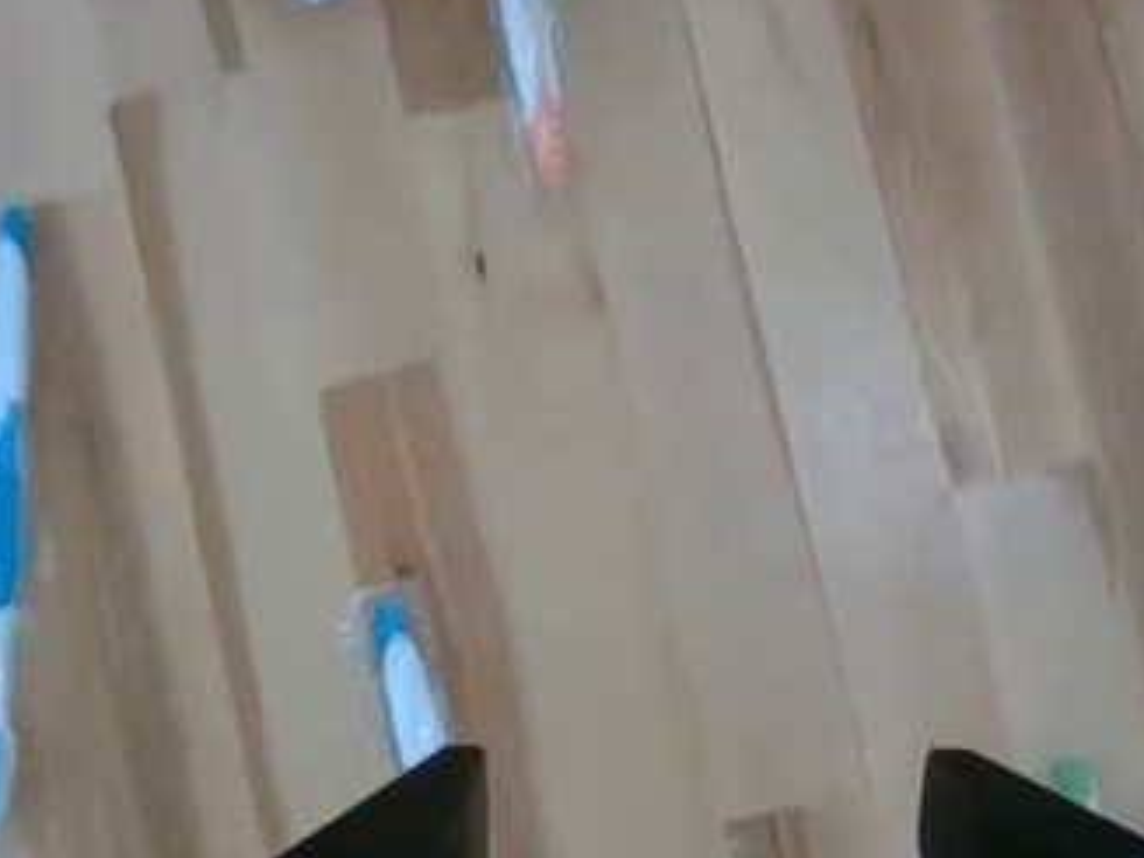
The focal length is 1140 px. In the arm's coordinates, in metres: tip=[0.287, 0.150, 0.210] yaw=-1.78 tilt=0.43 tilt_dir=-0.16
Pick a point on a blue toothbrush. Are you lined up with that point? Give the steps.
Blue toothbrush: at (411, 705)
Spot straight below the gripper: (652, 719)
Offset right in the image: about -0.069 m
Offset up in the image: about 0.005 m
Image right, in the arm's axes = (cos(yaw), sin(yaw)) = (cos(-1.78), sin(-1.78)) = (-0.208, -0.978)
Image up, in the arm's axes = (-sin(yaw), cos(yaw)) = (0.978, -0.208)
Move = offset right * image right + offset up * image up = -0.069 * (-0.208, -0.978) + 0.005 * (0.978, -0.208) = (0.019, 0.066) m
Target = tip + move = (0.287, 0.150) + (0.019, 0.066) = (0.306, 0.216) m
Length of the move = sqrt(0.019^2 + 0.066^2) = 0.069 m
Lined up (within 0.02 m)? 0.069 >= 0.02, so no
